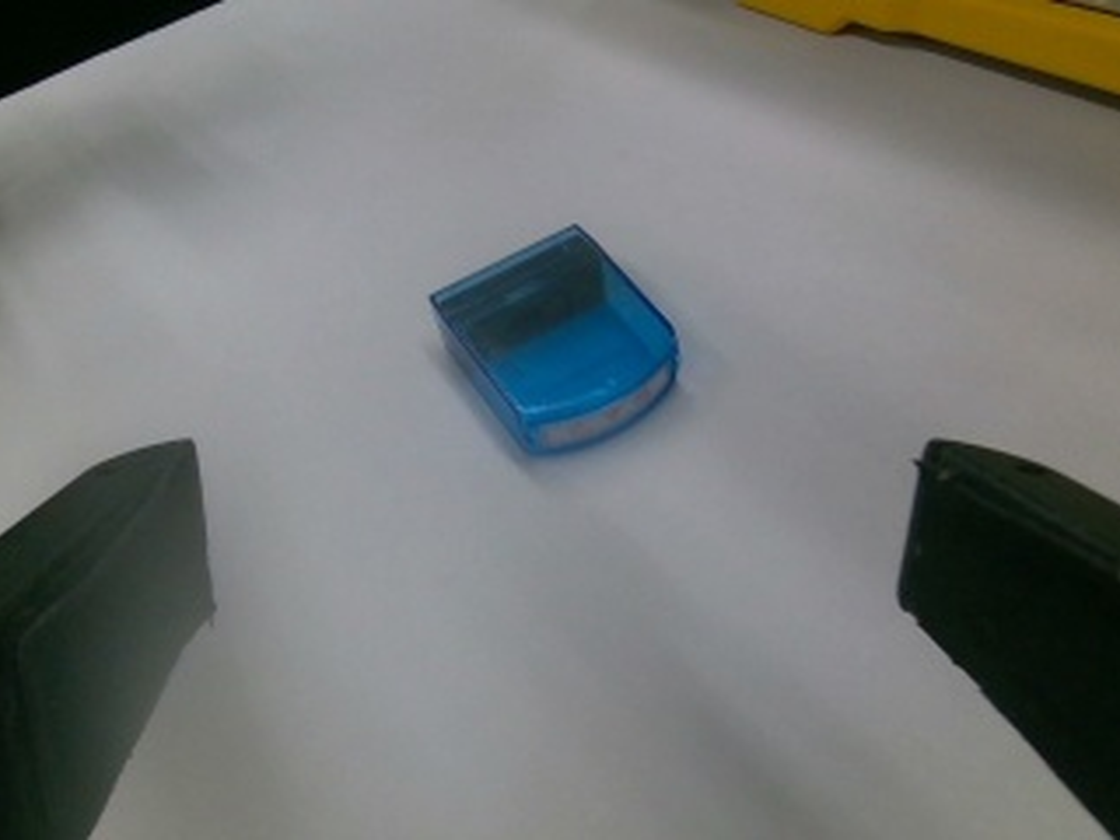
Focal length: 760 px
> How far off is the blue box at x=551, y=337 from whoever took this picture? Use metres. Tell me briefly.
Around 0.203 meters.
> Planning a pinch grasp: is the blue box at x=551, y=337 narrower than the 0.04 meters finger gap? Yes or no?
no
